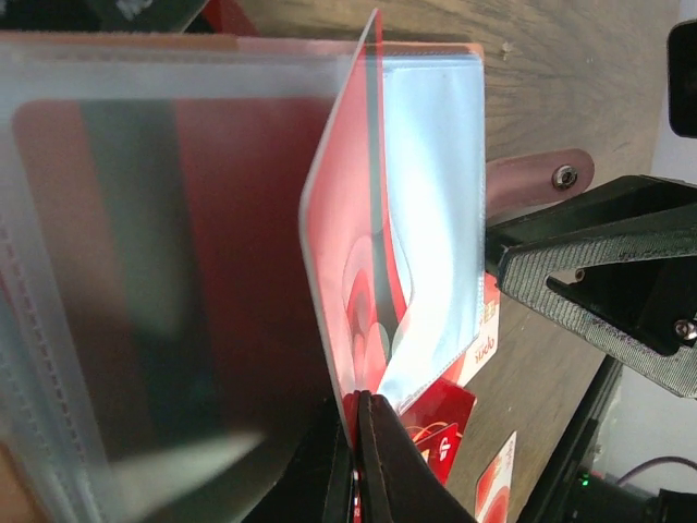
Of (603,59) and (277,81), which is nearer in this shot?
(277,81)

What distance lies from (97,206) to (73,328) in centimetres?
1.9

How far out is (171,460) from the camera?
0.266ft

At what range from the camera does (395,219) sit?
114 millimetres

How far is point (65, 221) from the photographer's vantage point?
60 mm

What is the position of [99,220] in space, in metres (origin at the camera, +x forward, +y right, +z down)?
(0.063, -0.038, -0.007)

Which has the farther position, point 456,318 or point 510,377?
point 510,377

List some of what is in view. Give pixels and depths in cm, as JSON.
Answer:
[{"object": "red credit card", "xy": [349, 218], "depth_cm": 9.6}]

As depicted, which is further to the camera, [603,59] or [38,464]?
[603,59]

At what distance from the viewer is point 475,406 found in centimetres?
20.3

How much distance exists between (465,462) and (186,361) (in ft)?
0.561

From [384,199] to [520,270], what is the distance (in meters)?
0.063

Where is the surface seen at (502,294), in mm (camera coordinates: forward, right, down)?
(202, 71, 14)

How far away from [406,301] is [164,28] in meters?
0.088

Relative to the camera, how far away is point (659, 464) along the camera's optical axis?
0.657 m

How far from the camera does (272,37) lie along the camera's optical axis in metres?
0.082

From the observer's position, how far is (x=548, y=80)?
0.200m

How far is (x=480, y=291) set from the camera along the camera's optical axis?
0.163 m
